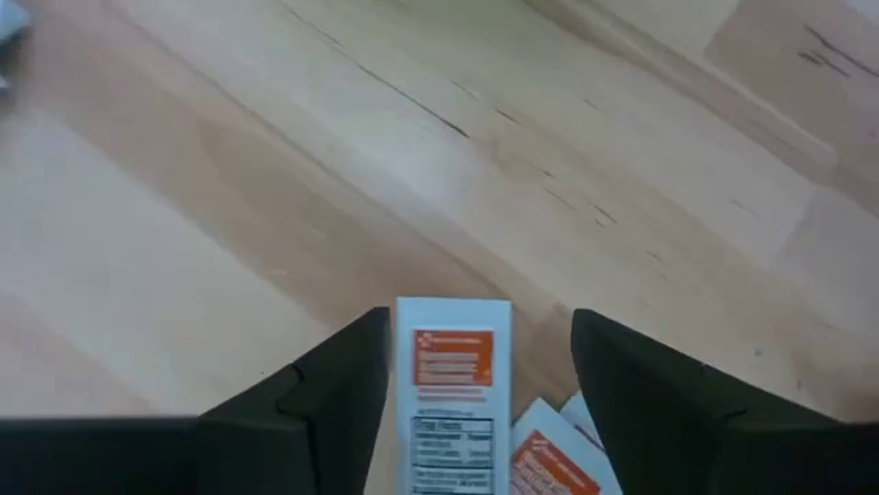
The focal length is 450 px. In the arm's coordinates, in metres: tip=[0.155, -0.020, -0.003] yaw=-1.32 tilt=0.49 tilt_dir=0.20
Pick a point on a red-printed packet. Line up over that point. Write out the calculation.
Red-printed packet: at (453, 330)
Spot straight below the gripper: (475, 319)
Gap right in the image ~ -0.006 m
Gap up in the image ~ -0.003 m
Image right, in the arm's axes = (cos(yaw), sin(yaw)) = (cos(-1.32), sin(-1.32)) = (0.248, -0.969)
Image up, in the arm's axes = (-sin(yaw), cos(yaw)) = (0.969, 0.248)
Move = gap right * image right + gap up * image up = -0.006 * (0.248, -0.969) + (-0.003) * (0.969, 0.248) = (-0.004, 0.005) m
Goal = tip + move = (0.155, -0.020) + (-0.004, 0.005) = (0.151, -0.015) m
Distance to move = sqrt((-0.004)**2 + 0.005**2) = 0.006 m
Lined up before moving (within 0.02 m)? 0.006 < 0.02, so yes
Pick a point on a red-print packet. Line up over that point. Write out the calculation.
Red-print packet: at (559, 462)
Spot straight below the gripper: (475, 319)
Gap right in the image ~ 0.024 m
Gap up in the image ~ -0.039 m
Image right, in the arm's axes = (cos(yaw), sin(yaw)) = (cos(-1.32), sin(-1.32)) = (0.248, -0.969)
Image up, in the arm's axes = (-sin(yaw), cos(yaw)) = (0.969, 0.248)
Move = gap right * image right + gap up * image up = 0.024 * (0.248, -0.969) + (-0.039) * (0.969, 0.248) = (-0.032, -0.033) m
Goal = tip + move = (0.155, -0.020) + (-0.032, -0.033) = (0.123, -0.053) m
Distance to move = sqrt((-0.032)**2 + (-0.033)**2) = 0.046 m
Lined up before moving (within 0.02 m)? 0.046 >= 0.02, so no
